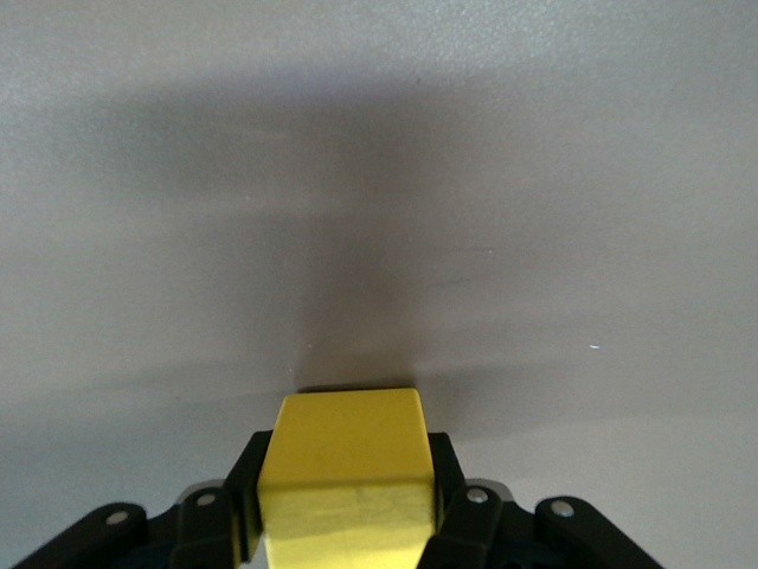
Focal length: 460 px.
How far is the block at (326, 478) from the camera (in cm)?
12.5
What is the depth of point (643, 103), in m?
0.125
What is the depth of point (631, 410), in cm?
16.7
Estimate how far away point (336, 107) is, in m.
0.129
